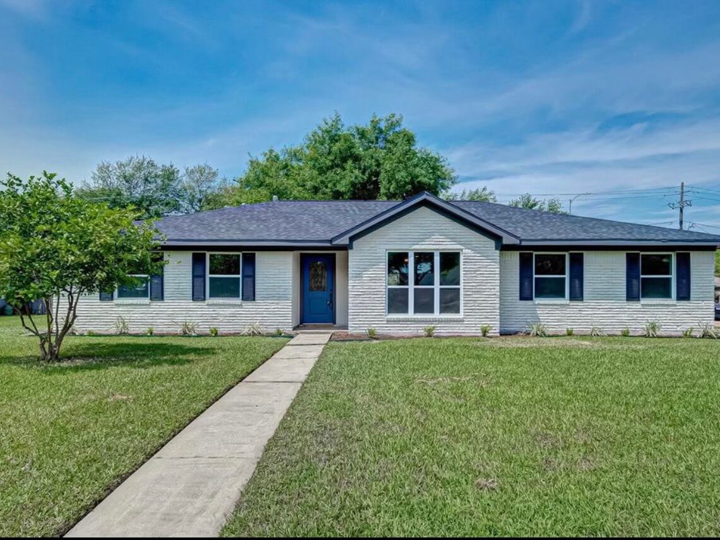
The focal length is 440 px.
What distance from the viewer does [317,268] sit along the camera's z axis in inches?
568

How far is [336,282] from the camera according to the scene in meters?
14.4

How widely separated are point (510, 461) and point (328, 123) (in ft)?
97.9

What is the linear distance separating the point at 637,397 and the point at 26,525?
6.52 meters

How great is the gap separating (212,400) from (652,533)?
16.1 ft

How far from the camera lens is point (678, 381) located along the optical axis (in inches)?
264

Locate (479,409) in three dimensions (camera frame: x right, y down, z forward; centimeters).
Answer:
(144, 168, 528)

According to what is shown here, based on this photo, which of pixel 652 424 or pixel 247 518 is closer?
pixel 247 518

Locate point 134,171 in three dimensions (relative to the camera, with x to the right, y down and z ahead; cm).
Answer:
(-2006, -880, 3983)

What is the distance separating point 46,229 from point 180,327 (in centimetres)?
575

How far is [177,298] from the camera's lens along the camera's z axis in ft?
43.7

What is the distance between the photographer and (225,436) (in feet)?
15.0

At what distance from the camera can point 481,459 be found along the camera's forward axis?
3.80 meters

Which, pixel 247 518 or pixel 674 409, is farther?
pixel 674 409

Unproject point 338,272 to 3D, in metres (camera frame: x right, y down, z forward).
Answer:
(-0.69, 0.09, 14.26)

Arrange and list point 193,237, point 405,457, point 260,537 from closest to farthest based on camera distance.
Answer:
point 260,537 → point 405,457 → point 193,237

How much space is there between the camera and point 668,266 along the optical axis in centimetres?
1293

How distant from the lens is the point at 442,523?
2.81 meters

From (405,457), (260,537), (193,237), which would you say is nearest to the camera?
(260,537)

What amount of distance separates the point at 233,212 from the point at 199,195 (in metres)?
29.7

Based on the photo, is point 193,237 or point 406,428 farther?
point 193,237

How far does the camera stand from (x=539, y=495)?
3.17 metres

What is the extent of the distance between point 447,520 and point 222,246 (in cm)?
1141
